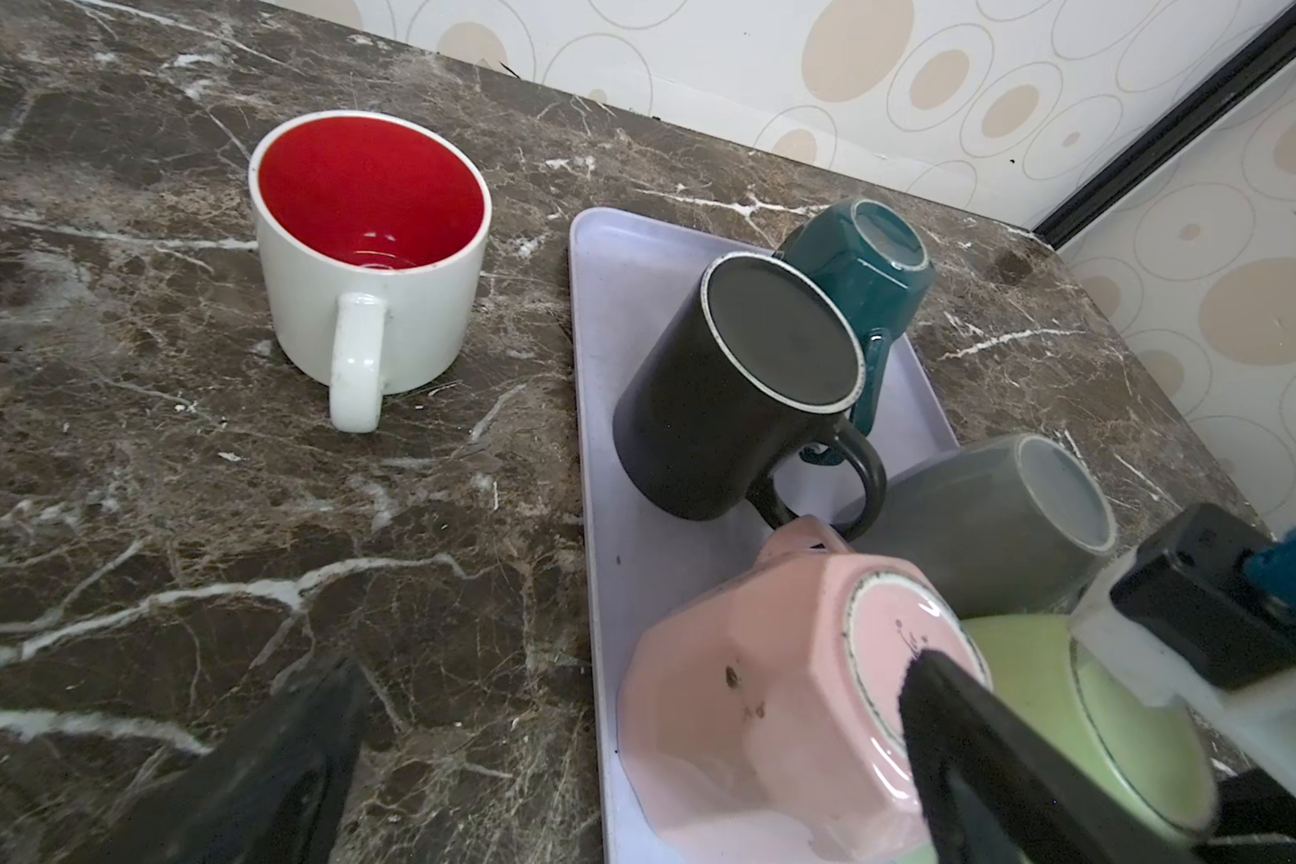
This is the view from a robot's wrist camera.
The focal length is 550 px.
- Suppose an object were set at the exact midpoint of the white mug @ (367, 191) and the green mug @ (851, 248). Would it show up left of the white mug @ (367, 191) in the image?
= no
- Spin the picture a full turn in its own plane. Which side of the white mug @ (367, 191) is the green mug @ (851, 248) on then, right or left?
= right
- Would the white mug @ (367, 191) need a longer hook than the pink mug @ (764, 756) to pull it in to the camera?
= yes
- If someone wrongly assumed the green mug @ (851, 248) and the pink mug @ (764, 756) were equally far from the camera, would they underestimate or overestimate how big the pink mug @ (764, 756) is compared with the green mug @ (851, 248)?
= overestimate
